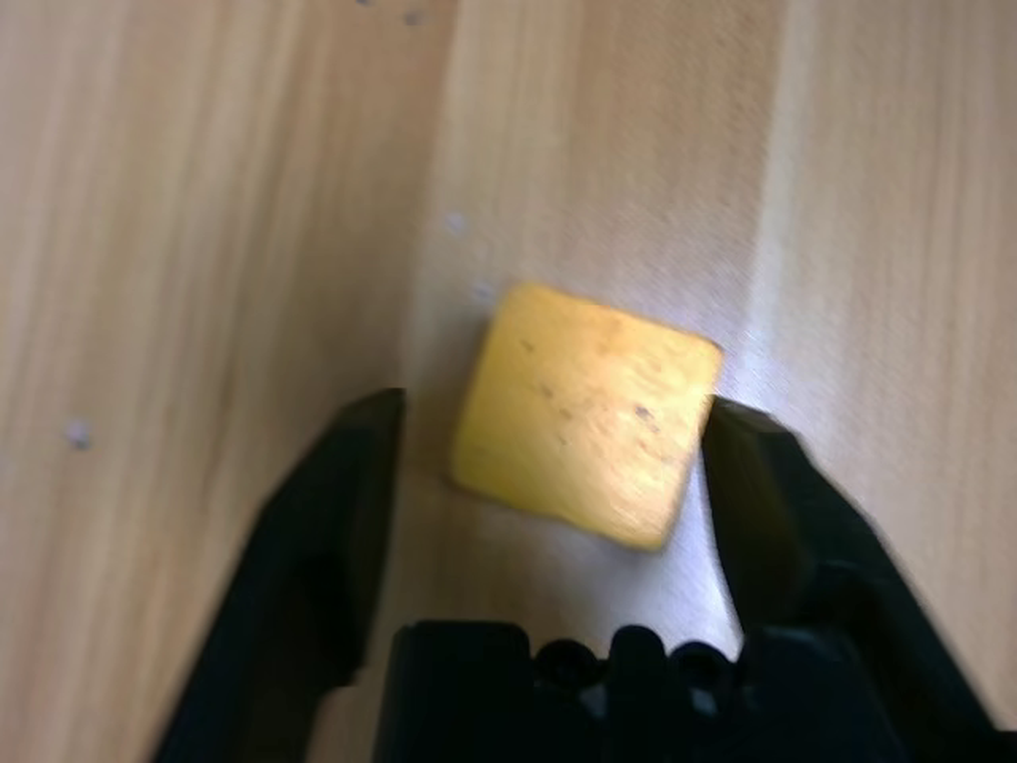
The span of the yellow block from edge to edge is 3.4 centimeters.
